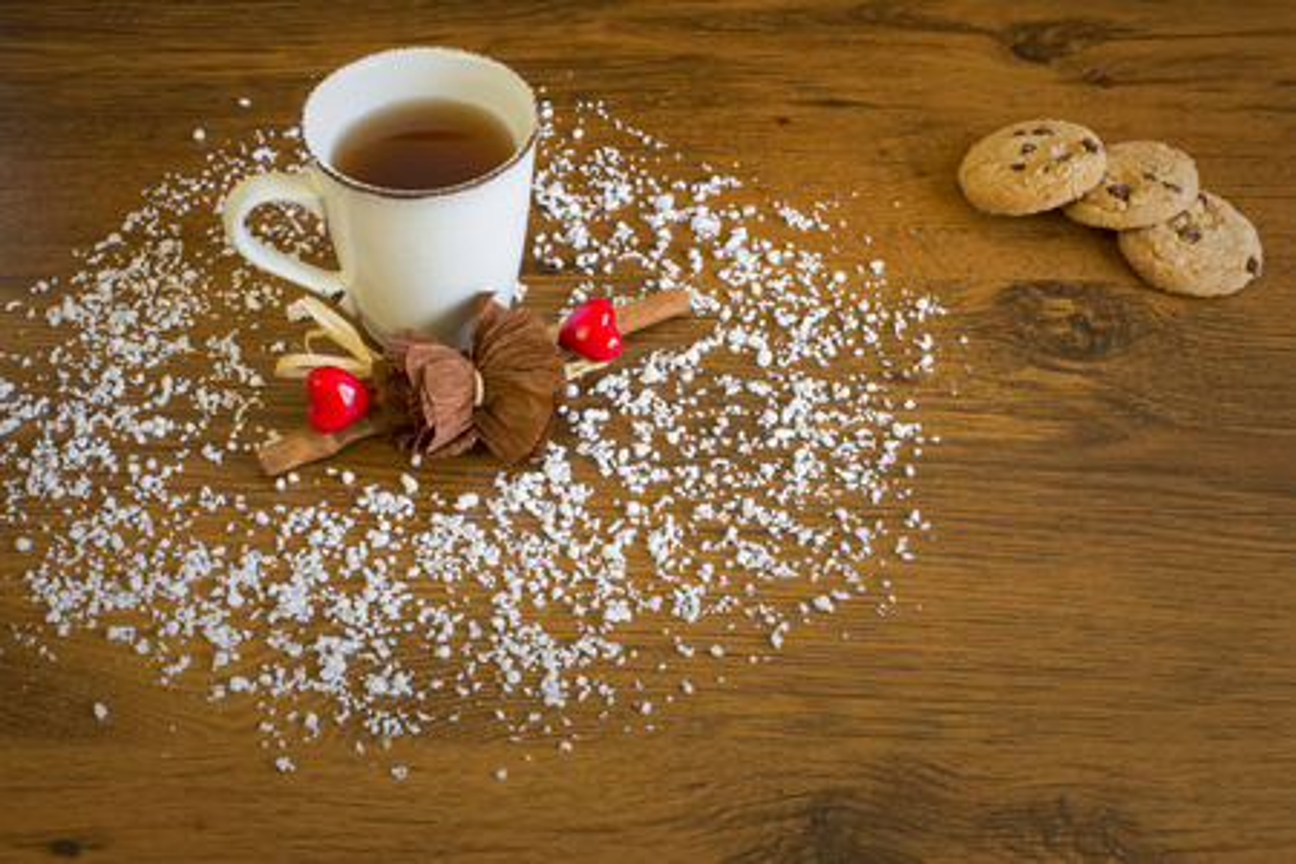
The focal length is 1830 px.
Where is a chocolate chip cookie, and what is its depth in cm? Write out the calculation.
Pixel: (1032, 168)
Endpoints: (960, 182), (1104, 151)
Size in the image = √((1104 − 960)² + (182 − 151)²) = 147 px
True size ≈ 5.7 cm
Depth = focal length × true size / size in the image = 1830 × 5.7 / 147 = 71.0 cm
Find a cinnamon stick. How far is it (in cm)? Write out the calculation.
Pixel: (372, 421)
Endpoints: (263, 468), (689, 300)
Size in the image = √((689 − 263)² + (468 − 300)²) = 458 px
True size ≈ 15.7 cm
Depth = focal length × true size / size in the image = 1830 × 15.7 / 458 = 62.7 cm
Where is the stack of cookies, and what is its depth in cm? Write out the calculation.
Pixel: (1118, 203)
Endpoints: (974, 145), (1262, 260)
Size in the image = √((1262 − 974)² + (260 − 145)²) = 310 px
True size ≈ 11.9 cm
Depth = focal length × true size / size in the image = 1830 × 11.9 / 310 = 70.2 cm
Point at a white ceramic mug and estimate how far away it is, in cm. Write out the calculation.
Pixel: (404, 226)
Endpoints: (341, 300), (496, 64)
Size in the image = √((496 − 341)² + (300 − 64)²) = 282 px
True size ≈ 9.6 cm
Depth = focal length × true size / size in the image = 1830 × 9.6 / 282 = 62.3 cm
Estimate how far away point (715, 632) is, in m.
0.602
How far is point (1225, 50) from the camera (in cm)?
80.2
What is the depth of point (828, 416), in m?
0.657
